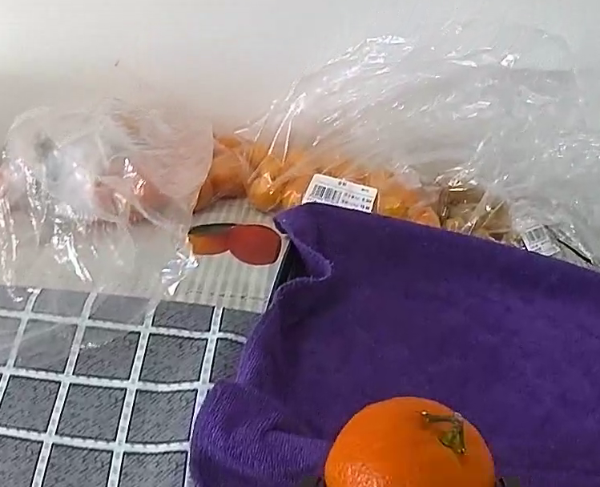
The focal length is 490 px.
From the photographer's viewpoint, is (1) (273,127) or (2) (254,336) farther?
(1) (273,127)

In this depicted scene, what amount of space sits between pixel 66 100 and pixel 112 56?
0.071m

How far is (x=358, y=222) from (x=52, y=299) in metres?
0.220

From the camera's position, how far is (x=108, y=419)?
240mm

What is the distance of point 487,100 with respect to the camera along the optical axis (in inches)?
16.63

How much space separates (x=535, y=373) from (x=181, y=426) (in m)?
0.228

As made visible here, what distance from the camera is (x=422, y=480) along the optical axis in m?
0.092

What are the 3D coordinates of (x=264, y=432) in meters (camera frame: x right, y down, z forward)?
(-0.017, 0.080, 0.203)

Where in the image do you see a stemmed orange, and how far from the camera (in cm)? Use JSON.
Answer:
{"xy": [410, 481], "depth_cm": 9.2}

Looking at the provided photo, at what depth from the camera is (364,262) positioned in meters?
0.359

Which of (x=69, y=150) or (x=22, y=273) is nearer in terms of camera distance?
(x=22, y=273)

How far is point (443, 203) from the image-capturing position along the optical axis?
42.8cm

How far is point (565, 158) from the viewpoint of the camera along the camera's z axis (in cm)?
41.3

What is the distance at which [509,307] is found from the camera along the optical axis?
0.350 metres

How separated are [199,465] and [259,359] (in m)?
0.061

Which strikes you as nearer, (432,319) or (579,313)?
(432,319)

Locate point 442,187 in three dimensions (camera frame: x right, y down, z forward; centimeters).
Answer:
(12.6, -5.3, 43.3)

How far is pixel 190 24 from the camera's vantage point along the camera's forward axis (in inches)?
17.28
